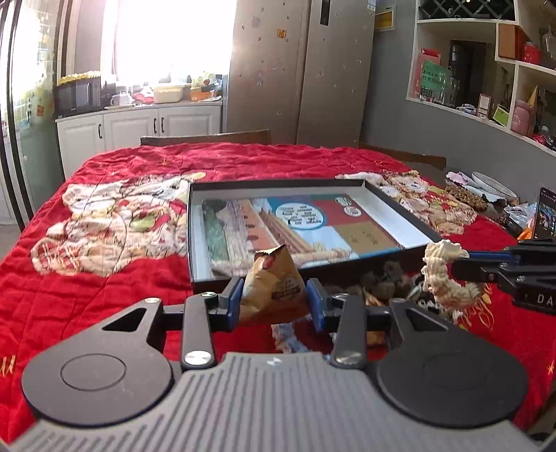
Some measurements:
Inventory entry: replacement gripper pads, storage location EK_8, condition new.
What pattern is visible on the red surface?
The red surface is scattered with small, light-coloured markings.

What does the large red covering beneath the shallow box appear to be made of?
Patterned fabric

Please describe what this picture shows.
A gripper with dark, rounded parts is positioned in front of a brownish object and a shallow, dark-sided box on a red covering, with cabinets and shelves in the background.

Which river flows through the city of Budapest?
The Danube

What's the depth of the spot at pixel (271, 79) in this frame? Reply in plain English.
Around 1366mm.

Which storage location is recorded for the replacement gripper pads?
EK_8

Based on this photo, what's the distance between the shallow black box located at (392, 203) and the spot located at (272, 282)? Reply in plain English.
approx 339mm

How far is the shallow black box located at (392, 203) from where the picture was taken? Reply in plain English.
It's about 403mm away.

